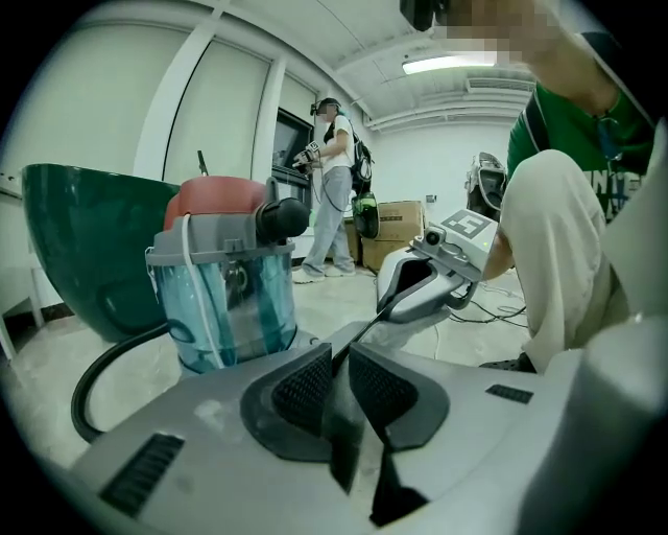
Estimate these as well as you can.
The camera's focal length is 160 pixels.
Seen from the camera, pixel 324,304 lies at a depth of 0.789 metres.
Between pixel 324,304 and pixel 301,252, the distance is 1.043 metres.
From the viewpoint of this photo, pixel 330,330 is 0.562 metres away.
